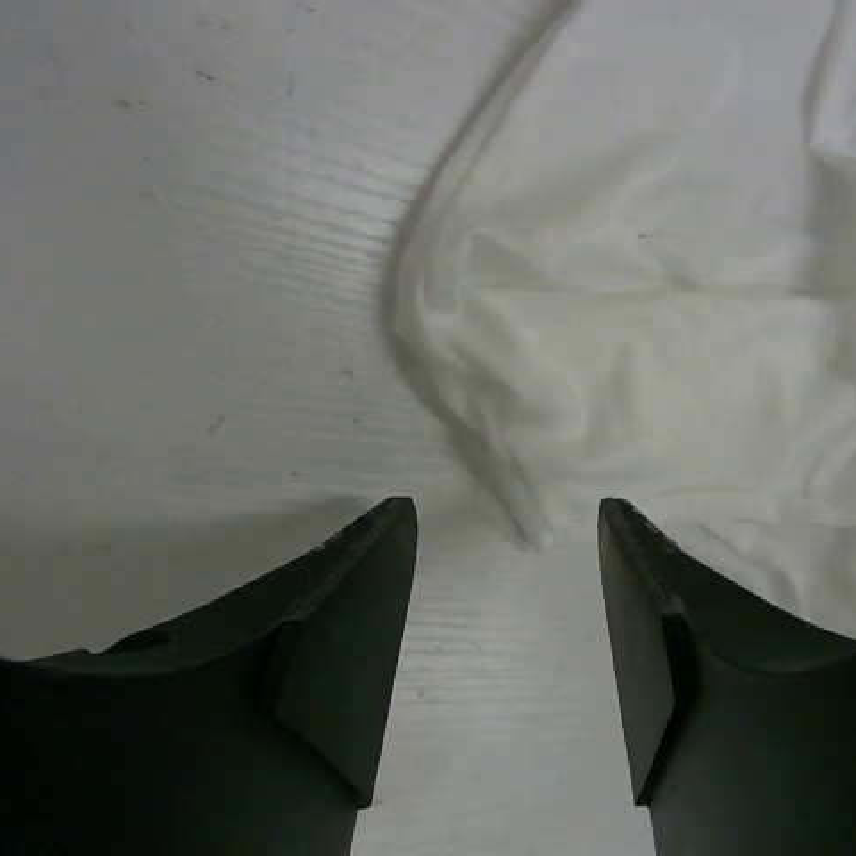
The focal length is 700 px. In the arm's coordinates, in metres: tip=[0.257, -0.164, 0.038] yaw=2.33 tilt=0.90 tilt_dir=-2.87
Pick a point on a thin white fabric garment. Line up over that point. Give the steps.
Thin white fabric garment: pixel (694, 293)
Going straight down, the gripper lands at: (452, 495)
Offset right in the image ~ 0.074 m
Offset up in the image ~ 0.052 m
Image right, in the arm's axes = (cos(yaw), sin(yaw)) = (cos(2.33), sin(2.33)) = (-0.688, 0.725)
Image up, in the arm's axes = (-sin(yaw), cos(yaw)) = (-0.725, -0.688)
Move = offset right * image right + offset up * image up = 0.074 * (-0.688, 0.725) + 0.052 * (-0.725, -0.688) = (-0.089, 0.018) m
Goal = tip + move = (0.257, -0.164) + (-0.089, 0.018) = (0.168, -0.146) m
Distance to move = sqrt((-0.089)**2 + 0.018**2) = 0.091 m
Lined up already (within 0.02 m)? 0.091 >= 0.02, so no
